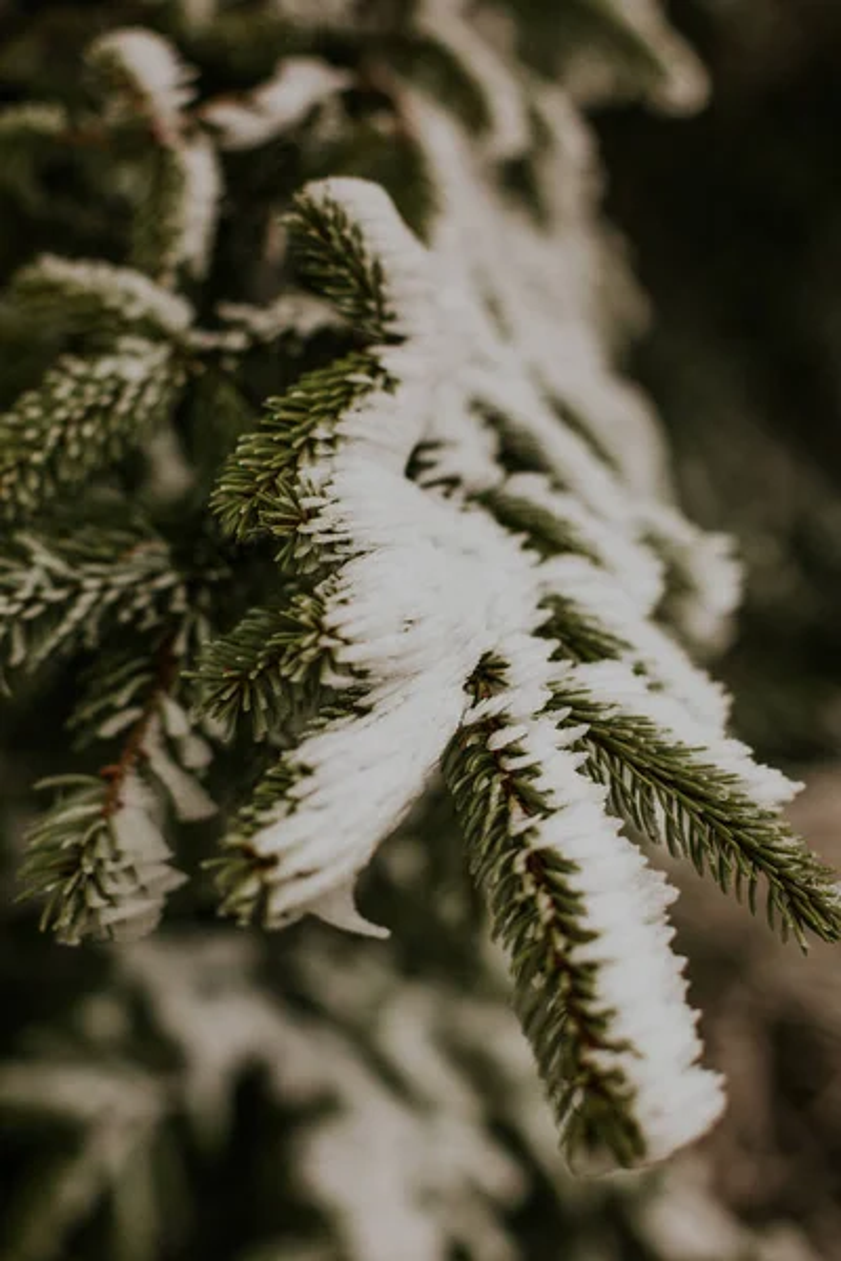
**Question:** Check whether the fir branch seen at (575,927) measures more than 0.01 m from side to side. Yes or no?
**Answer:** yes

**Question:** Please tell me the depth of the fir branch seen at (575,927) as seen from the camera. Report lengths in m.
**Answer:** 0.266

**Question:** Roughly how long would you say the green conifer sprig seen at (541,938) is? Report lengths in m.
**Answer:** 0.098

